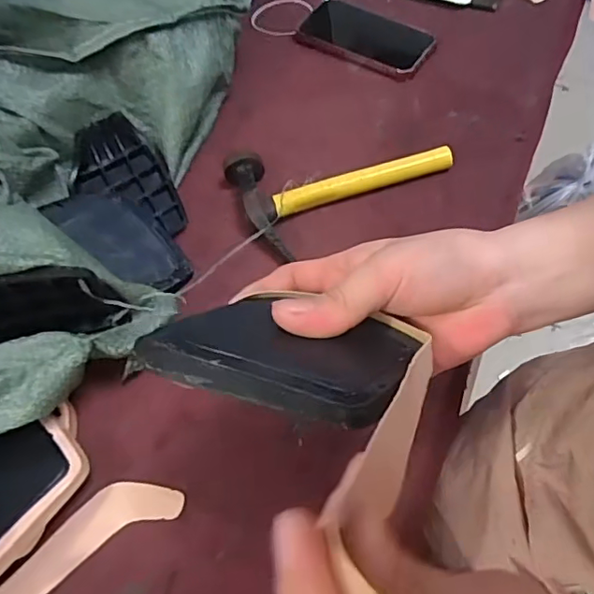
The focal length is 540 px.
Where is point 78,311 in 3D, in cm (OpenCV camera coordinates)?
(-14.6, 1.0, 41.8)

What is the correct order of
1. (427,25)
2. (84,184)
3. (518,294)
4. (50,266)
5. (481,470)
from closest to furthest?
(518,294) → (50,266) → (481,470) → (84,184) → (427,25)

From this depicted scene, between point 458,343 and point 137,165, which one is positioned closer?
point 458,343

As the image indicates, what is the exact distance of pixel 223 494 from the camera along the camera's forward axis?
0.394 m

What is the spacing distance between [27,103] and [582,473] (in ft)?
1.716

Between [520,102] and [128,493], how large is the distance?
0.496m

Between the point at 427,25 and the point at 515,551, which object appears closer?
the point at 515,551

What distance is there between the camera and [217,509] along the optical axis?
0.390m

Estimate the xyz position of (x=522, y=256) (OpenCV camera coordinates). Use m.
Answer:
(0.112, -0.020, 0.250)

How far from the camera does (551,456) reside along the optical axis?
0.387 metres

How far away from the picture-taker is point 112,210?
487mm

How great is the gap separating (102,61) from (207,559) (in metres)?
0.412

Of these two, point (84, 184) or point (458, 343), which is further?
point (84, 184)

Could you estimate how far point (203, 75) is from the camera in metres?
0.539

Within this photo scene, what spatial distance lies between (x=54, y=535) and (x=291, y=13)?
0.576m

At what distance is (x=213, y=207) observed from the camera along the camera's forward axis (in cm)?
53.2

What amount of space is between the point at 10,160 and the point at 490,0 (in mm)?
530

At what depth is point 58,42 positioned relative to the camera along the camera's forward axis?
540mm

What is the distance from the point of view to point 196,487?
1.311 feet

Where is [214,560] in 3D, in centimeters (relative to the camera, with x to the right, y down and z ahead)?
(-4.9, 17.4, 37.4)

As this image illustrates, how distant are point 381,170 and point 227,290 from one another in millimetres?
174

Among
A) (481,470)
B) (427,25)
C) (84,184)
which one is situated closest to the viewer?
(481,470)

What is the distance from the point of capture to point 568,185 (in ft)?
3.695
